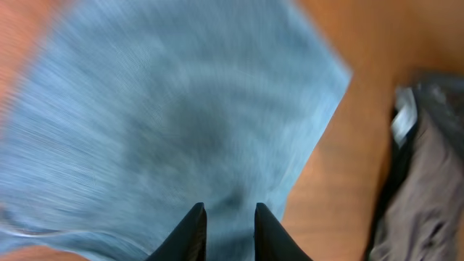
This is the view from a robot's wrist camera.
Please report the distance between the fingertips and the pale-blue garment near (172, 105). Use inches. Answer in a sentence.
It's 5.5 inches.
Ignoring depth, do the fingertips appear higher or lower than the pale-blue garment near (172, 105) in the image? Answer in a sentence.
In the image, the fingertips appear lower than the pale-blue garment near (172, 105).
